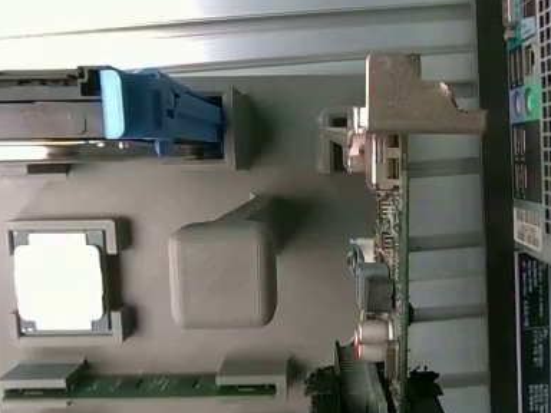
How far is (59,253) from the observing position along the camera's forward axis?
294 mm

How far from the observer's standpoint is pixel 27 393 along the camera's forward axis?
29.2cm

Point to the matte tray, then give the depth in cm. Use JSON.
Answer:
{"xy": [286, 179], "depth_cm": 29.7}

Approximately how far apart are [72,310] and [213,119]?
12.9 centimetres

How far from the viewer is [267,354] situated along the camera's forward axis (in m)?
0.305

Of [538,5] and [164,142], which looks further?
[538,5]

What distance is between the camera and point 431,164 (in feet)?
0.961

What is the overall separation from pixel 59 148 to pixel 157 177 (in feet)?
0.491

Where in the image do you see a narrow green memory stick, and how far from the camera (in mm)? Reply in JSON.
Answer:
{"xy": [141, 385], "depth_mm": 297}

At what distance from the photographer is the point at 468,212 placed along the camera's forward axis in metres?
0.293

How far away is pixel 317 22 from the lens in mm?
292

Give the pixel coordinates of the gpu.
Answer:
(388, 251)

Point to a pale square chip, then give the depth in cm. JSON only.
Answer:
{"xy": [62, 278], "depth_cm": 29.4}

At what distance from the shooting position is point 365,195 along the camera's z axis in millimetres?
294

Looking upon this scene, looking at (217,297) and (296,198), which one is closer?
(217,297)

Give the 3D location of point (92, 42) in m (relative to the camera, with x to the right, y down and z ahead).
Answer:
(-0.093, -0.084, 0.305)

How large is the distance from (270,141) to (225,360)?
0.391 feet

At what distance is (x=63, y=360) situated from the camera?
0.310 m

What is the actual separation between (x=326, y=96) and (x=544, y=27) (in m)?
0.109

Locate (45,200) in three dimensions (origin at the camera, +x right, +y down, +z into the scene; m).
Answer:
(-0.119, -0.003, 0.308)

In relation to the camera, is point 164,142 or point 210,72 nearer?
point 164,142
